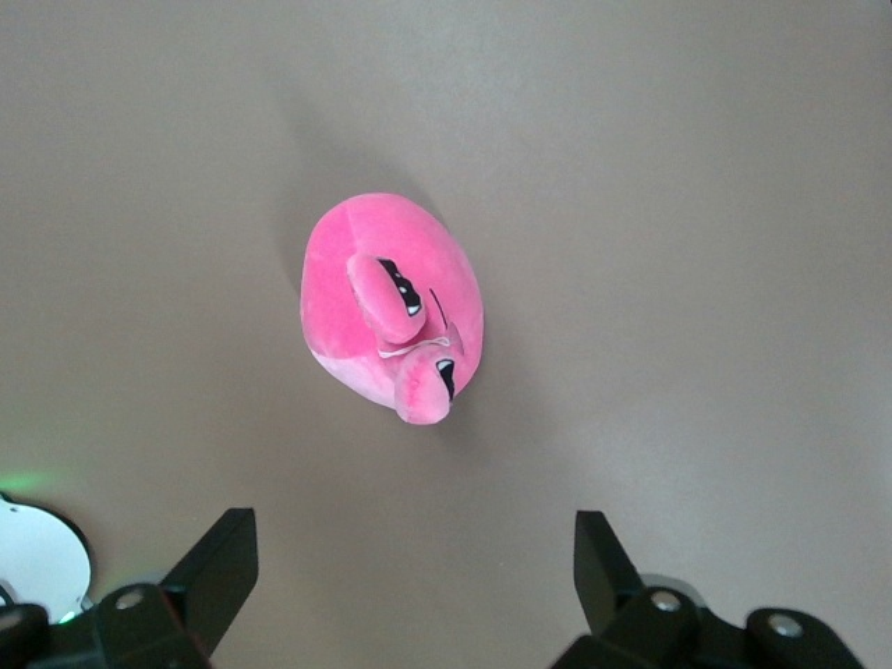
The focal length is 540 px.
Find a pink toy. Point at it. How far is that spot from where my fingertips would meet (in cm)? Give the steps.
Where the fingertips would meet: pixel (416, 544), depth: about 16.4 cm
Pink toy: pixel (392, 305), depth: about 32.6 cm
Ahead = object depth - fingertip depth = 32.6 - 16.4 = 16.2 cm
Right of the fingertips: about -2.4 cm
Down from the fingertips: about -8.3 cm
Distance = sqrt(ahead^2 + right^2 + down^2) = sqrt(16.2^2 + (-2.4)^2 + (-8.3)^2) = 18.4 cm
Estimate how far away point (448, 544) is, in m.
0.58
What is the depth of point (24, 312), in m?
0.53
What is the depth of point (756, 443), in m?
0.54
